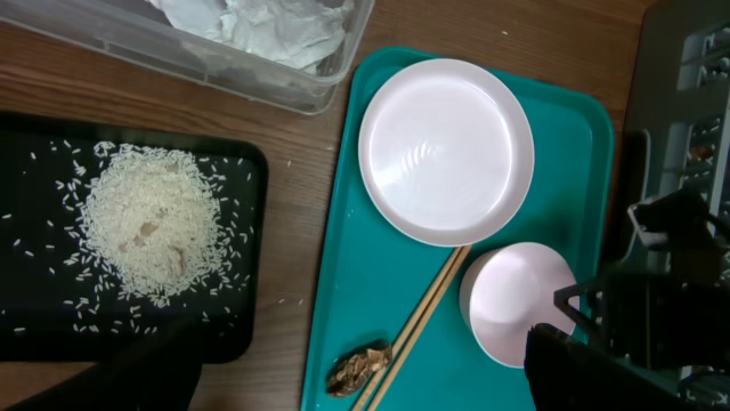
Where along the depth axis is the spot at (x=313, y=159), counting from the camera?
36.2cm
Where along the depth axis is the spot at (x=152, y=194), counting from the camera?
32.0cm
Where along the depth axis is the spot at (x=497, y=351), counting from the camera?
36.8cm
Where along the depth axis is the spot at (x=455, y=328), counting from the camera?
38.8cm
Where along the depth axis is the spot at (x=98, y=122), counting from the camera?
31.1cm
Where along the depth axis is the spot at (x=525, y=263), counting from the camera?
39.1cm
